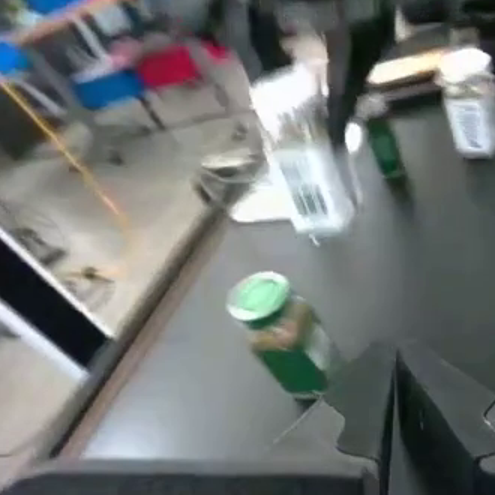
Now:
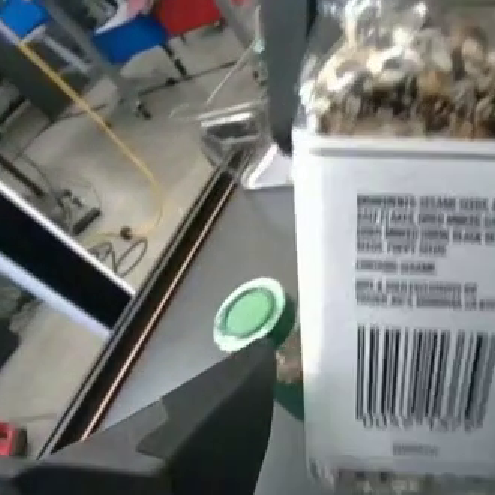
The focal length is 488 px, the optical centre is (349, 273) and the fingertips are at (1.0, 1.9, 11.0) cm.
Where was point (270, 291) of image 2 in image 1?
[279, 282]
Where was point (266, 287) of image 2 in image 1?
[275, 279]
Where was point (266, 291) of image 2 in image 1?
[275, 282]
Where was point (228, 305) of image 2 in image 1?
[243, 290]
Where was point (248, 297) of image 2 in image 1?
[260, 285]
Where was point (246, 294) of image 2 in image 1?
[259, 283]
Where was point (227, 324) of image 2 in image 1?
[243, 301]
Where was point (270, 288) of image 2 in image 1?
[278, 280]
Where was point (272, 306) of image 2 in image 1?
[281, 292]
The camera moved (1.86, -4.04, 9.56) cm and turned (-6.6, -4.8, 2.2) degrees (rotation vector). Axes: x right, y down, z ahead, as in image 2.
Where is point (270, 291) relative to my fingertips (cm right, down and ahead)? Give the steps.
Match in image 1: (279, 282)
Lens distortion: small
Without the rotation = (279, 282) rotated by (6.6, 4.8, -2.2) degrees = (319, 228)
Disparity in y = 228 − 291 = -63 px
Pixels from centre = 228 − 273 = -45 px
Depth = (focal length × move down − pixels from centre × move ahead) / disparity = (488 × (-4.04) − (-45) × 9.56) / (-63) = (-1971.52 − (-430.2)) / (-63) = -1541.32 / (-63) = 24.5 cm
Right of the camera = (x − centre x) × depth / focal length = (270 − 349) × 24.5 / 488 = -4.0 cm
Down from the camera = (y − centre y) × depth / focal length = (291 − 273) × 24.5 / 488 = 0.9 cm
Offset = (right, down, depth) − fingertips = (-4.0, 0.9, 24.5) − (1.0, 1.9, 11.0) = (-5.0, -1.0, 13.5) cm
Between the fingers? no
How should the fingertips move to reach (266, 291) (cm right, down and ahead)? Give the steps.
Match in image 1: (275, 282)
Lens distortion: small
Without the rotation = (275, 282) rotated by (6.6, 4.8, -2.2) degrees = (316, 228)
Disparity in y = 228 − 291 = -63 px
Pixels from centre = 228 − 273 = -45 px
Depth = (focal length × move down − pixels from centre × move ahead) / disparity = (488 × (-4.04) − (-45) × 9.56) / (-63) = (-1971.52 − (-430.2)) / (-63) = -1541.32 / (-63) = 24.5 cm
Right of the camera = (x − centre x) × depth / focal length = (266 − 349) × 24.5 / 488 = -4.2 cm
Down from the camera = (y − centre y) × depth / focal length = (291 − 273) × 24.5 / 488 = 0.9 cm
Offset = (right, down, depth) − fingertips = (-4.2, 0.9, 24.5) − (1.0, 1.9, 11.0) = (-5.2, -1.0, 13.5) cm
Between the fingers? no
